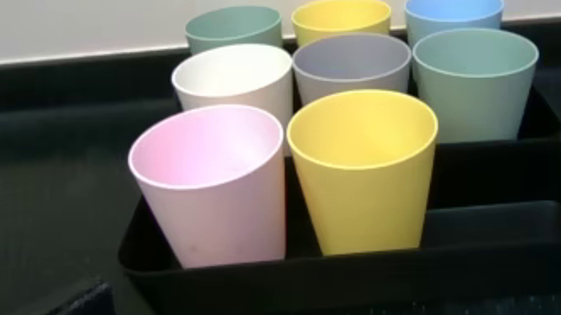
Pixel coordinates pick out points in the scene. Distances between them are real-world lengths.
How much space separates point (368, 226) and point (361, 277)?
29mm

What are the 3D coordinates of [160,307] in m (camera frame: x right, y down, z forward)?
(-0.060, 0.077, 0.289)

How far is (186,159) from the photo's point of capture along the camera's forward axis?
0.993ft

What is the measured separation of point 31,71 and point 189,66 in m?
0.212

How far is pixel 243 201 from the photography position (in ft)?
0.835

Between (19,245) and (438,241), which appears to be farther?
(19,245)

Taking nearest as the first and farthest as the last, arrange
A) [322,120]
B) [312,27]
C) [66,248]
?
[322,120] < [66,248] < [312,27]

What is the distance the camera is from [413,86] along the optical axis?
372 millimetres

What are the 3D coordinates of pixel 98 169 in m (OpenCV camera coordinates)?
(-0.138, 0.009, 0.439)

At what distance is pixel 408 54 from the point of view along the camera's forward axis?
1.115 feet

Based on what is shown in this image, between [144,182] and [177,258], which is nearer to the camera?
[144,182]

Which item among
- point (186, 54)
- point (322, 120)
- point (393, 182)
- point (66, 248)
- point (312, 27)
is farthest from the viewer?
point (186, 54)

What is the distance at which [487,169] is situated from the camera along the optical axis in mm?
316

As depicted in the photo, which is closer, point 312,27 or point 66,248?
point 66,248

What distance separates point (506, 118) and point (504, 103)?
1.2 centimetres

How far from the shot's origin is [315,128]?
292 millimetres

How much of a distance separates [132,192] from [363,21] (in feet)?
0.708

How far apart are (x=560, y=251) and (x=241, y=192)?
156 millimetres

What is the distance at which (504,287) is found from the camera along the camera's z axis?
270 mm

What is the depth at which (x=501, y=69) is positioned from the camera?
0.346 meters

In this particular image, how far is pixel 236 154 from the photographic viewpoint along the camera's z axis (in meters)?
0.310

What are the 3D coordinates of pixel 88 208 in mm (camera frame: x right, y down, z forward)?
(-131, 35, 398)

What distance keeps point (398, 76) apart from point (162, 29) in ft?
0.815
